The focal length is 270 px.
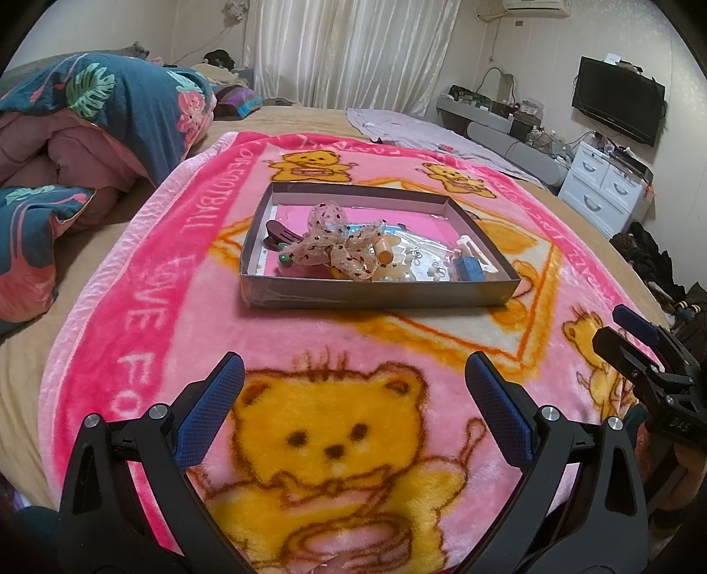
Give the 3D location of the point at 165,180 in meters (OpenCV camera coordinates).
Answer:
(-0.328, -0.176, 0.372)

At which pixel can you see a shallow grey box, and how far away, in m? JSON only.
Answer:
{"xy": [376, 297], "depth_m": 0.249}

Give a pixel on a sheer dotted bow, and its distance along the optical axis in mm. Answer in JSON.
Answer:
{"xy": [340, 240], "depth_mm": 263}

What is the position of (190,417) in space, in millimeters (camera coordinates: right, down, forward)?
(-49, 41, 64)

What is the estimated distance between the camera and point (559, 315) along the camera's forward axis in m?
0.293

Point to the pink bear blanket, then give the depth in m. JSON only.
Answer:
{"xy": [146, 264], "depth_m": 0.268}

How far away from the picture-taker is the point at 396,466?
14.9 centimetres

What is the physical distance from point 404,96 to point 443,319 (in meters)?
2.949

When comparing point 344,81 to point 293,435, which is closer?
point 293,435

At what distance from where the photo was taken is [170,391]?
162 mm

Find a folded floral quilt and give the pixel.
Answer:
(89, 115)

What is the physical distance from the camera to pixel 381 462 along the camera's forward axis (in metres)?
0.151

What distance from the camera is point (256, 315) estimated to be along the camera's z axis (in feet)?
0.779

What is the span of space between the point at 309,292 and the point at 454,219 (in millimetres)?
300

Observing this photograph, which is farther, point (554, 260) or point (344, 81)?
point (344, 81)

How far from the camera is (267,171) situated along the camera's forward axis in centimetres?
50.4

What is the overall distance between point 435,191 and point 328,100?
2388 mm

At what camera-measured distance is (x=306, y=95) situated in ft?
7.231

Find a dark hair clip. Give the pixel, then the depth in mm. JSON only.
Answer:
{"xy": [278, 232], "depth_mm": 309}

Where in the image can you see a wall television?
(619,105)

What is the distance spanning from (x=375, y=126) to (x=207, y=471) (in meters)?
1.232

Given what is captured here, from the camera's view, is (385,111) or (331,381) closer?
(331,381)

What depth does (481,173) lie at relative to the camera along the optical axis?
0.760m
